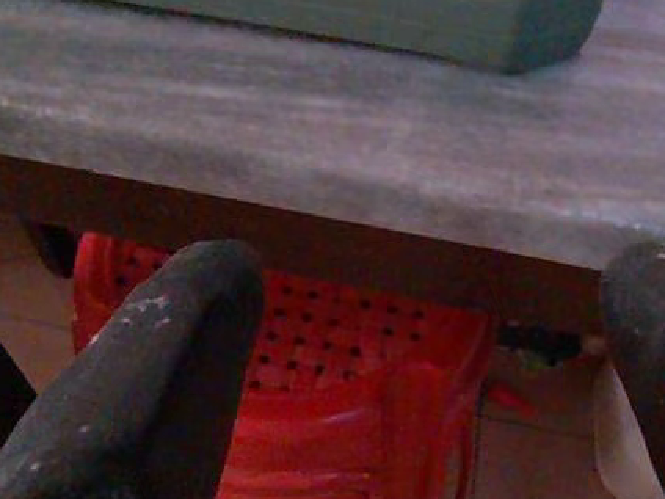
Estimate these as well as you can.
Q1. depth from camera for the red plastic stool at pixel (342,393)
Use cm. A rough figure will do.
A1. 38

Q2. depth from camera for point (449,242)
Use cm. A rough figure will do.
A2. 14

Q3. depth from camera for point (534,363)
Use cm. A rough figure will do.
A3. 89

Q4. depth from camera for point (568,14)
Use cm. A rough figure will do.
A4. 15

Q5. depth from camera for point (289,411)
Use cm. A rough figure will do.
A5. 38

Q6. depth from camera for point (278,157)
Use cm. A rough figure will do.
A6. 14

